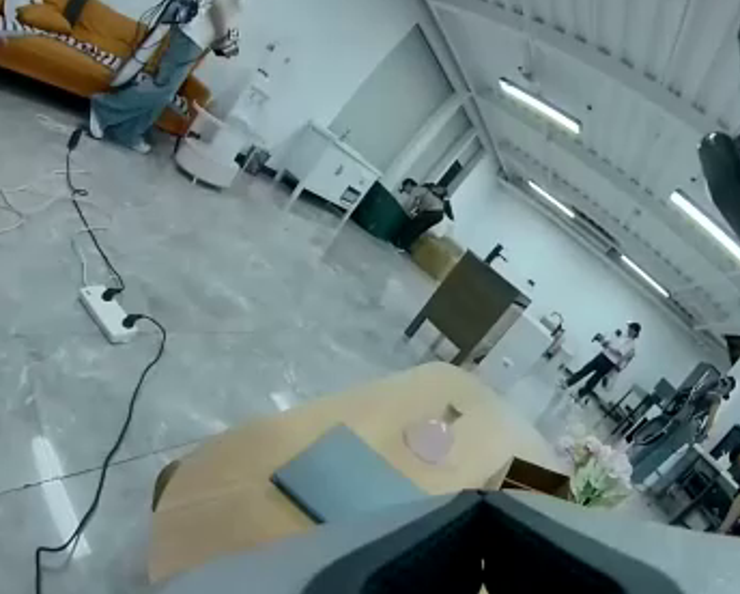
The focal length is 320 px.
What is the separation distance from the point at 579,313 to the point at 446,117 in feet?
12.767

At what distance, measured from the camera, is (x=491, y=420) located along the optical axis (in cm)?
77.8

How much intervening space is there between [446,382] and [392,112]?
471.4cm

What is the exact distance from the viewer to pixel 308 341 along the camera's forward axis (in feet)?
5.136

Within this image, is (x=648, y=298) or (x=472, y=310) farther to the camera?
(x=648, y=298)

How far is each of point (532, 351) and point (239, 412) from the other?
3188 mm

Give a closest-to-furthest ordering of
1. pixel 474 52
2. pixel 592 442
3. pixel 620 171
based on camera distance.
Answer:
pixel 592 442, pixel 620 171, pixel 474 52

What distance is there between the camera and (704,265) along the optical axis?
2822mm

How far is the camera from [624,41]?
5.635 feet

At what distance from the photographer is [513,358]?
336.5cm

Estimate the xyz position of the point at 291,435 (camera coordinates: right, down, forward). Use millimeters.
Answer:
(-108, 174, 409)

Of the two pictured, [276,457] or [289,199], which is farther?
[289,199]

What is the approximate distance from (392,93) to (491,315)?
379.2 centimetres

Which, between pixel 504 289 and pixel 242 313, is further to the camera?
pixel 504 289

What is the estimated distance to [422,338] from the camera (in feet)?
8.207

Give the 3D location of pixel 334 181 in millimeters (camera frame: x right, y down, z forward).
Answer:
(-469, -1400, 4043)

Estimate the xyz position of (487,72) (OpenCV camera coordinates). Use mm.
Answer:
(1472, -3370, 4087)

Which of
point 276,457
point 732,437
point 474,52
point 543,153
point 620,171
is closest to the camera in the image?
point 276,457

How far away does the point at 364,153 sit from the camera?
4.785 meters

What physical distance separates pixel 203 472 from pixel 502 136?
20.158 ft

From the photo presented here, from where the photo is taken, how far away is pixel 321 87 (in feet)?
11.665

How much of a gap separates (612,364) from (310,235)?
13.849 feet

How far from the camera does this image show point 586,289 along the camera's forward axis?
4154 mm
